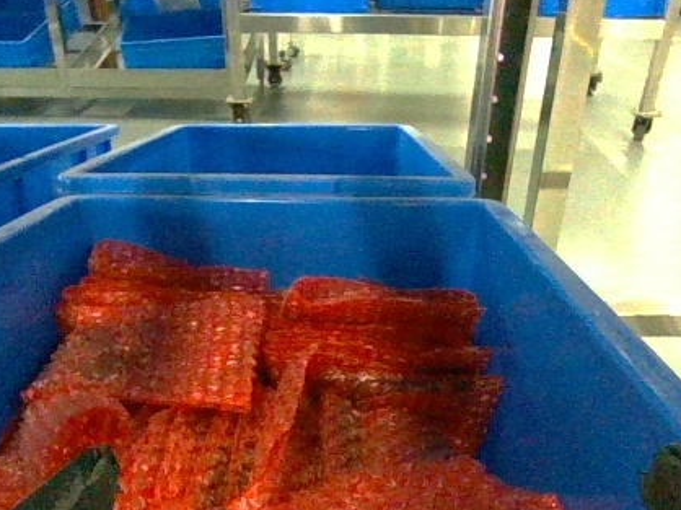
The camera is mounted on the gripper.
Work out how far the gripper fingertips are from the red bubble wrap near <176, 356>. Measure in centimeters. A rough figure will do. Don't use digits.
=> thirty-two centimetres
